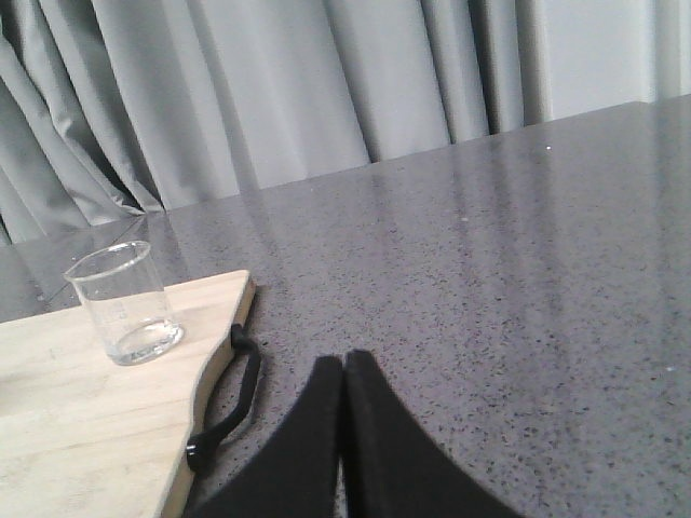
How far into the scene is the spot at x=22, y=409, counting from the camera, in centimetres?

29 cm

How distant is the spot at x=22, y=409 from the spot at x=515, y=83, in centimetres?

63 cm

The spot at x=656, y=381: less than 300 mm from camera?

Yes

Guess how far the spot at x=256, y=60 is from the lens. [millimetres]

683 mm

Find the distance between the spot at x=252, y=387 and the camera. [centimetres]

28 cm

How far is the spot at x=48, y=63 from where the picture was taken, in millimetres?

636 mm

